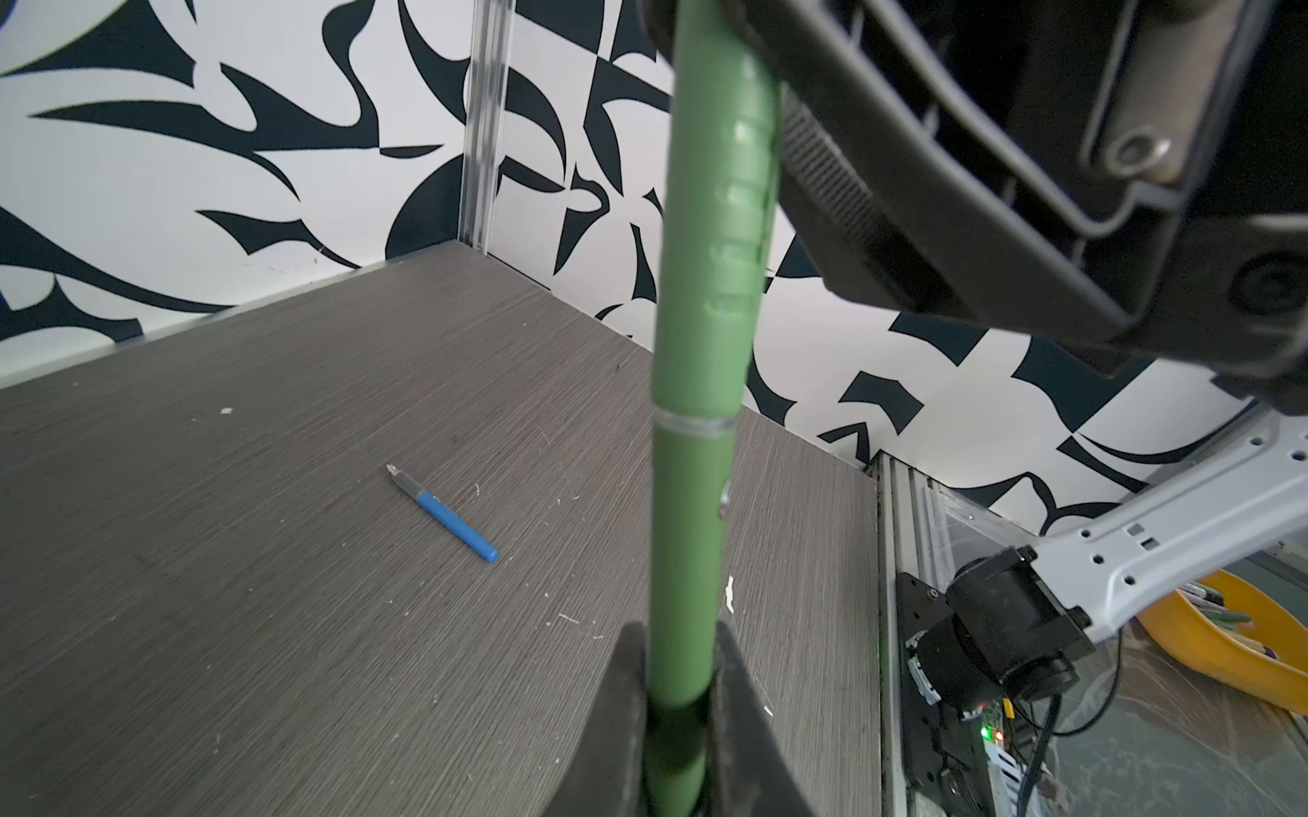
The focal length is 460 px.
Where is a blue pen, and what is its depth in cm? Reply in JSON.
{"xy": [447, 517], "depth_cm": 37.2}
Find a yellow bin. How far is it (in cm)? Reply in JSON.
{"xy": [1196, 642], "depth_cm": 53.5}
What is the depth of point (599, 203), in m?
0.679
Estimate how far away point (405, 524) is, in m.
0.366
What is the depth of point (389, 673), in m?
0.293
